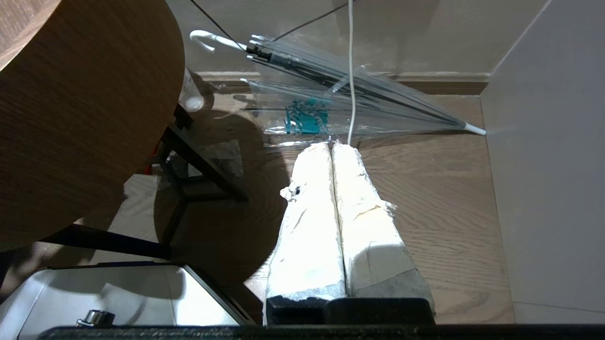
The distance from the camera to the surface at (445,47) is 70.0 centimeters.
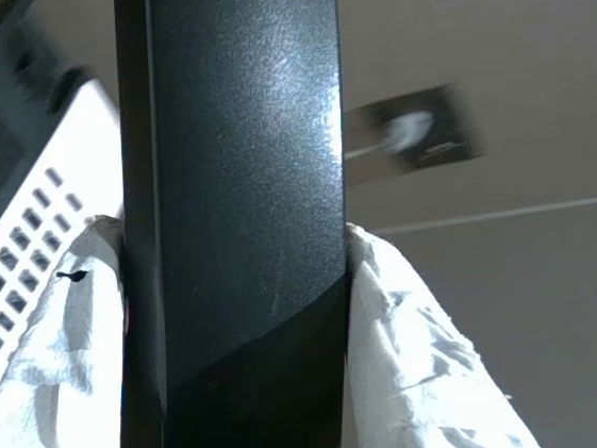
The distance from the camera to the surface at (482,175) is 97.2 centimeters.
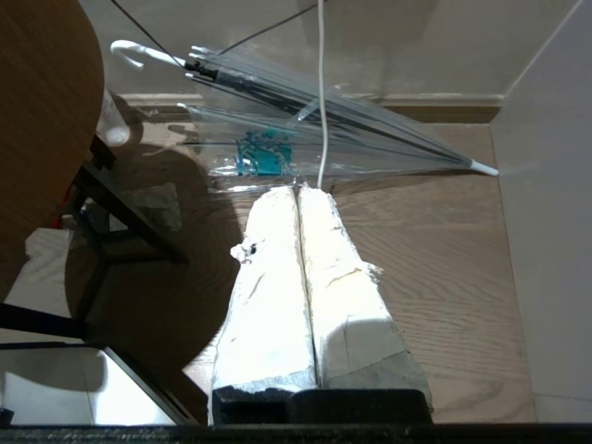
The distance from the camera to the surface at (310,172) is 74.7 centimeters.
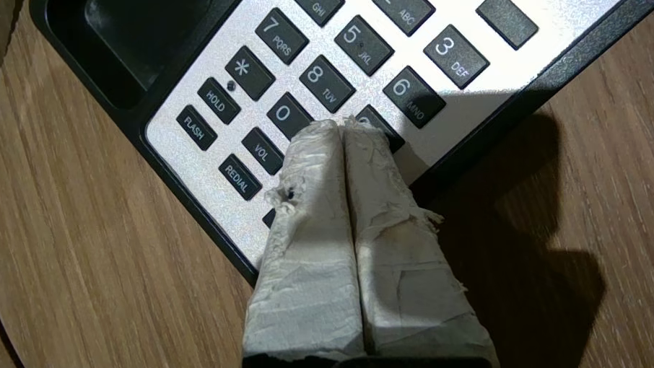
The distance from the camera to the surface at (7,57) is 21.1 centimeters.
